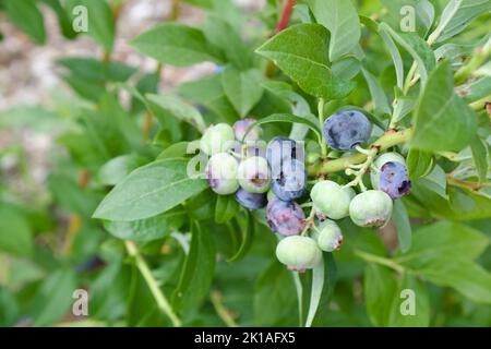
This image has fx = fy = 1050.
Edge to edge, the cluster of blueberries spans 54 millimetres.
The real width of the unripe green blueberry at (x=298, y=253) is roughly 13 millimetres.
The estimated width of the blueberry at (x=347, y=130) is 14 millimetres.
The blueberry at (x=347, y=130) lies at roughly 299 millimetres from the camera.
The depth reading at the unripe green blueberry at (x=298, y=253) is 298 millimetres.
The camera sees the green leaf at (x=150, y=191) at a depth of 316 millimetres.
